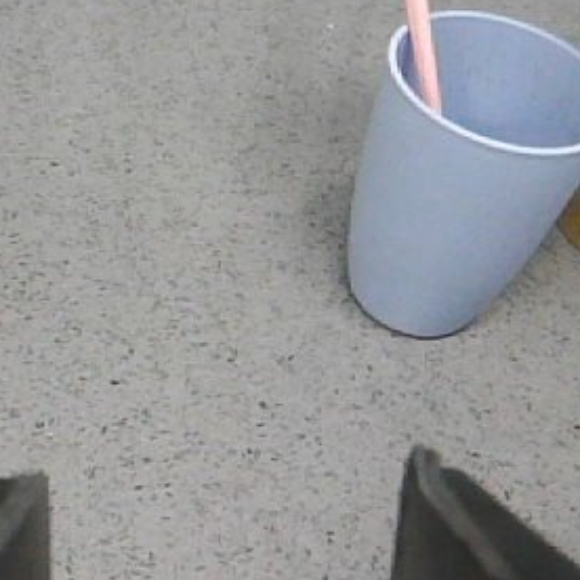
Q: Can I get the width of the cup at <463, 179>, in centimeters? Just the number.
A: 7.2
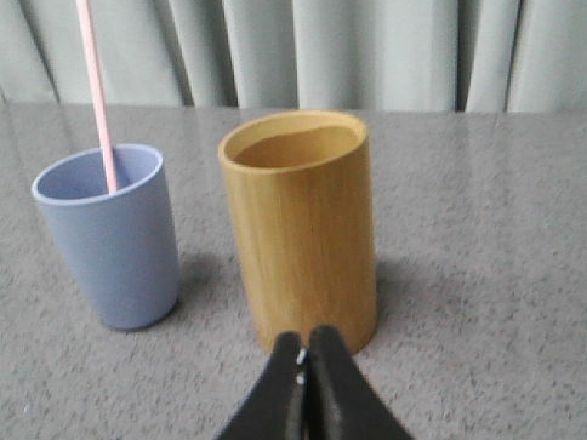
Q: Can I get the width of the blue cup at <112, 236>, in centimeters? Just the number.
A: 6.8
